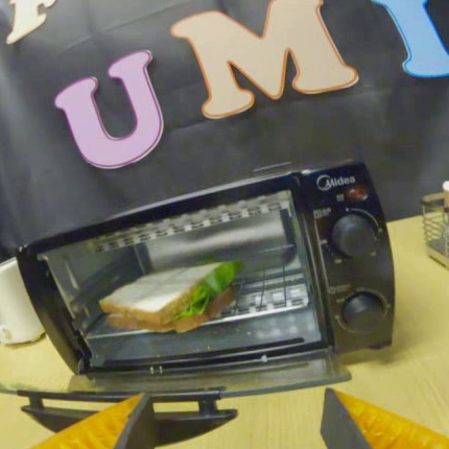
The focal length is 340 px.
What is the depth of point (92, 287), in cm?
38.4
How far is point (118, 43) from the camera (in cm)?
64.9
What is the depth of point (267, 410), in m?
0.28
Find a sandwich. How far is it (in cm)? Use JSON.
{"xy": [171, 299], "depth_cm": 29.9}
